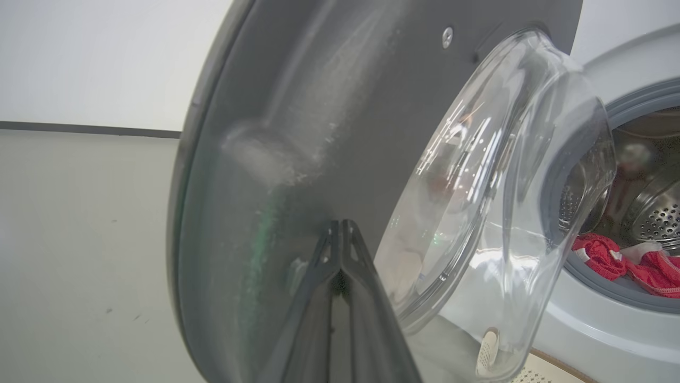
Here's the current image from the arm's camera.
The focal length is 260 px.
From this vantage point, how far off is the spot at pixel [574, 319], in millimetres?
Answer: Around 431 mm
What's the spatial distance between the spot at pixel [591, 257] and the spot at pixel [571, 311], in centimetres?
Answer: Around 10.0 cm
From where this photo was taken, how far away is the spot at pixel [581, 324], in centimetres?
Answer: Around 42.2 cm
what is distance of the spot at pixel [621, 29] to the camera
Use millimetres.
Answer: Around 283 mm
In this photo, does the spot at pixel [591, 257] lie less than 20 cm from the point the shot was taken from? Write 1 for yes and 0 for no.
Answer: 0
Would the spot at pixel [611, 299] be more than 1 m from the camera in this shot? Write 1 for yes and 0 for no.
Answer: 0
